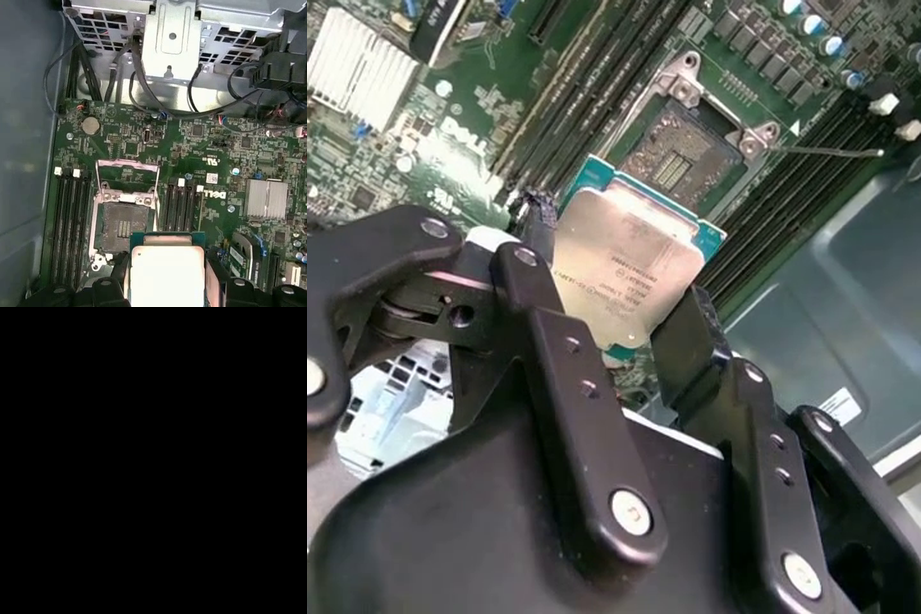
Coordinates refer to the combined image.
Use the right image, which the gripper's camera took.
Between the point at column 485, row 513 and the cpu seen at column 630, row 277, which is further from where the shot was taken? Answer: The cpu seen at column 630, row 277 is farther.
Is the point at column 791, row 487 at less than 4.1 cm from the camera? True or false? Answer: False.
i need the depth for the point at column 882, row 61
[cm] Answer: Roughly 25.7 cm from the viewpoint.
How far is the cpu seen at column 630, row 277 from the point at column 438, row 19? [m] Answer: Around 0.118 m.
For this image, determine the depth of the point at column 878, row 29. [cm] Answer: Somewhere near 24.9 cm.
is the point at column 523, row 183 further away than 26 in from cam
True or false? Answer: False.
